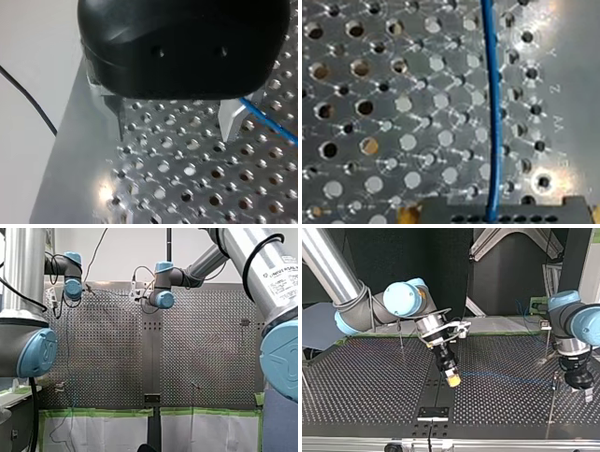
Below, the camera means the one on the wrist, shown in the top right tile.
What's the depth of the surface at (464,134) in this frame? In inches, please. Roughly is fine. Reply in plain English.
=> From where the picture was taken, the surface at (464,134) is about 11 in away.
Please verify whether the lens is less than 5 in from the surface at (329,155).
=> No.
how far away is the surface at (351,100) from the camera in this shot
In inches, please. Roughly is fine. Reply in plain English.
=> The depth of the surface at (351,100) is 10 in.
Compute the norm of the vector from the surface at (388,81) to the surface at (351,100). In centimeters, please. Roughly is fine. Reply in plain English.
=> The 3D distance between the surface at (388,81) and the surface at (351,100) comes to 2 cm.
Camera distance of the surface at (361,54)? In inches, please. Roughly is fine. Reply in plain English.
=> Looking through the camera, the surface at (361,54) is about 11 in away.
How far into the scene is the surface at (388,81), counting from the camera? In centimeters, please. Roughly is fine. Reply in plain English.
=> The camera is separated from the surface at (388,81) by 27 cm.
